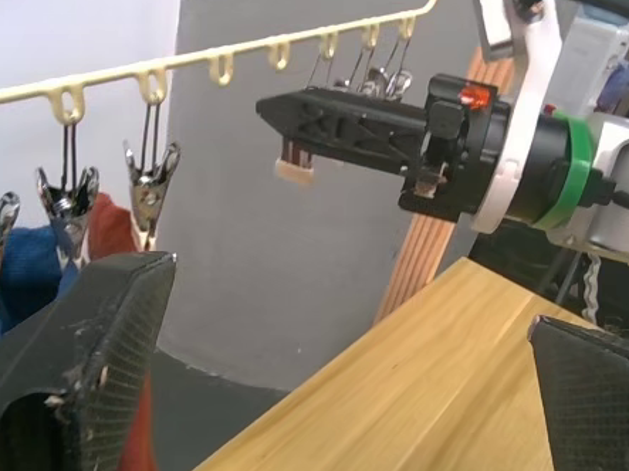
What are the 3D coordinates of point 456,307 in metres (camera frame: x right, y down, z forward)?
(0.171, 0.087, 0.674)

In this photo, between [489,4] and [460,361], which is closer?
[489,4]

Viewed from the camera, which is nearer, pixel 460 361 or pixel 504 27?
pixel 504 27

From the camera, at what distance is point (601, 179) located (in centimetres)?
24.4

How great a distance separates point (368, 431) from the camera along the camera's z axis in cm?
46.7

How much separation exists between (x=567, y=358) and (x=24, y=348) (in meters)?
0.083

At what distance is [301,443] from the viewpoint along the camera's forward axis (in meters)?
0.445

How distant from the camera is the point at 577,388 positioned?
0.291ft

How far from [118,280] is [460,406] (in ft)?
1.595

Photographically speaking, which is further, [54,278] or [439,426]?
[439,426]

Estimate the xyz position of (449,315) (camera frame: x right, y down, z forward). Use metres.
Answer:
(0.157, 0.094, 0.651)

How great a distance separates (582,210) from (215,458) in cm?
31.5

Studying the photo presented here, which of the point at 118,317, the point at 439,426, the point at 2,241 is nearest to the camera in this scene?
the point at 118,317

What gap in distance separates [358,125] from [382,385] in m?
0.343

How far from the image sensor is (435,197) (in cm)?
25.3

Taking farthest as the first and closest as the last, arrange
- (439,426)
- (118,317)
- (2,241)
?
1. (439,426)
2. (2,241)
3. (118,317)

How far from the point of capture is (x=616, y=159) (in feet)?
0.809

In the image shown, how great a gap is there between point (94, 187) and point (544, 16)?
188mm

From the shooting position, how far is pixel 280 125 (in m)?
0.249

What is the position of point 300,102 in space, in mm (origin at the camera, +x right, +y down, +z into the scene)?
(-6, -56, 242)

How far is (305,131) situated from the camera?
0.247 metres

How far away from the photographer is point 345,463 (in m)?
0.433
